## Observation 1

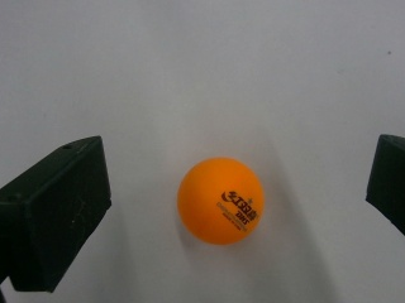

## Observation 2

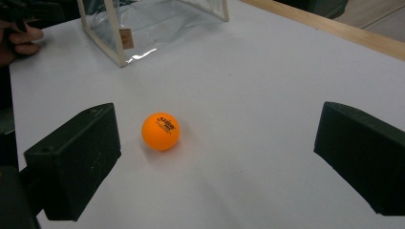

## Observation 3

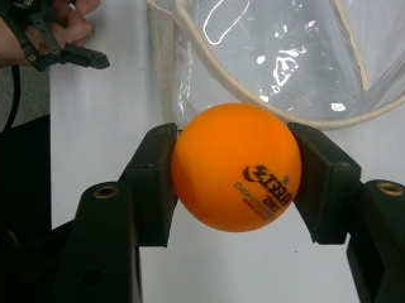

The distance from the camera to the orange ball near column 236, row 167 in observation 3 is 8 cm.
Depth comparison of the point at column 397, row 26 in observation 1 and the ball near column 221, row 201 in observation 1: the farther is the point at column 397, row 26 in observation 1.
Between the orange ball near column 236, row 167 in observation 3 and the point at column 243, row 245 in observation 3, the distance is 25 cm.
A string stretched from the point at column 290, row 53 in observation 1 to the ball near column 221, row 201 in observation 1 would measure 11 cm.
